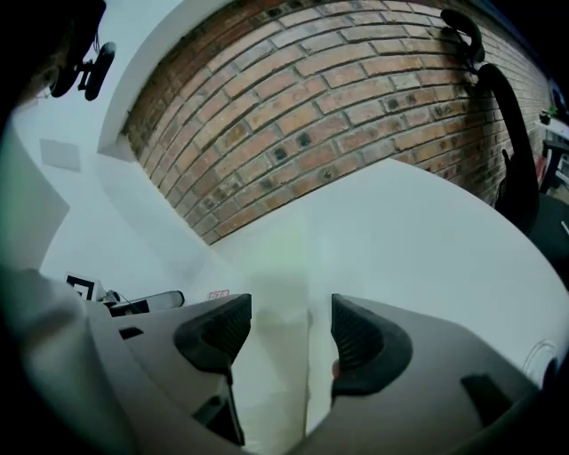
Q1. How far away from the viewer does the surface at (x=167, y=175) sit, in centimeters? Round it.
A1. 42 centimeters

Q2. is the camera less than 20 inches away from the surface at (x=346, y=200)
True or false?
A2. True

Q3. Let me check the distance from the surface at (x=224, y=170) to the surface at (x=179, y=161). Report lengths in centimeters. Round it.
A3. 20 centimeters

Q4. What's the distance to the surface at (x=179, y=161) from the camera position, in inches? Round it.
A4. 15 inches

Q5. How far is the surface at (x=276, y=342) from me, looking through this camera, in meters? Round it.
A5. 0.17 meters

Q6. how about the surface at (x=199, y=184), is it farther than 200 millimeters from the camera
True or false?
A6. True

